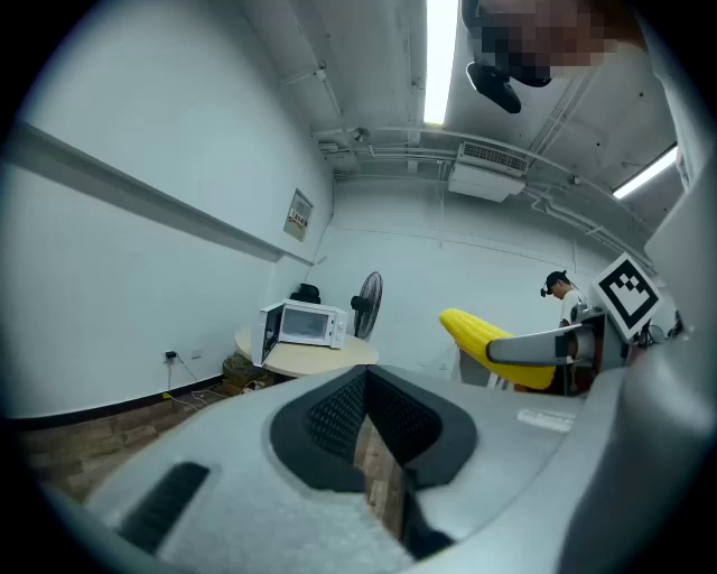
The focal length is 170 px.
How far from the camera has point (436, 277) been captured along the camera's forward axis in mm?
2217

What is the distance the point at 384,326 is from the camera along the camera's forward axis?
2271mm

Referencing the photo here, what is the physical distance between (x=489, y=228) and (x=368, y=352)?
2479 millimetres

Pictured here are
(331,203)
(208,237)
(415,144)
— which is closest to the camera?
(208,237)

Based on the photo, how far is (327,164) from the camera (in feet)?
7.49

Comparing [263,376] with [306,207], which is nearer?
[263,376]

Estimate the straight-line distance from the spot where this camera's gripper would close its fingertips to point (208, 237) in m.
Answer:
1.62

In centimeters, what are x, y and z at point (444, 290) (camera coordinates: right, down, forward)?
(112.7, 9.7, 217.4)

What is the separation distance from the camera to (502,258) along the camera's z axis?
2036 millimetres

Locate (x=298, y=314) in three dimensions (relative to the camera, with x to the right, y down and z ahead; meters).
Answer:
(-0.433, 0.211, 1.113)

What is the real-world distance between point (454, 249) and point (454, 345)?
1.34 metres

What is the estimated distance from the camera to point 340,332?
3.553 ft

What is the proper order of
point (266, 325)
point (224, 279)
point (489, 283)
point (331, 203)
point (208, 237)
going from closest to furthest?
point (266, 325) < point (208, 237) < point (224, 279) < point (489, 283) < point (331, 203)

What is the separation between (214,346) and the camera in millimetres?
1216

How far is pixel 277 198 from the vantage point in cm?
154.8

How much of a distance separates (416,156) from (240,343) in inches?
109.24

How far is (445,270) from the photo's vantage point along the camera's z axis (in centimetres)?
220.3

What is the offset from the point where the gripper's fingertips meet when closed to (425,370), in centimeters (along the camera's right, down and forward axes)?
(86.8, 114.4, 199.6)

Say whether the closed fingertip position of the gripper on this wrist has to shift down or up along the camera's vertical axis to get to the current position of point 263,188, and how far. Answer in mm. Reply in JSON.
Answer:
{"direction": "up", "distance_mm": 951}

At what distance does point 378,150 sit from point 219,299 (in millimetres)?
2596

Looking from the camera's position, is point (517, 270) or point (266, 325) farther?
point (517, 270)

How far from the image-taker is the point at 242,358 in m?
1.37

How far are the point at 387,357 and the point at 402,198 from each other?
2370 mm

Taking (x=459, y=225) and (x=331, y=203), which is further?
(x=331, y=203)

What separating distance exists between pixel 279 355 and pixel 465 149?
2.67 m

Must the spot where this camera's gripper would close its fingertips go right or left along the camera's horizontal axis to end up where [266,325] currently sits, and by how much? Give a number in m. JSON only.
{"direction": "left", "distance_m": 0.404}

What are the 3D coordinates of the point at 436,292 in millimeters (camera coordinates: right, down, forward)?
(1018, 112, 2193)
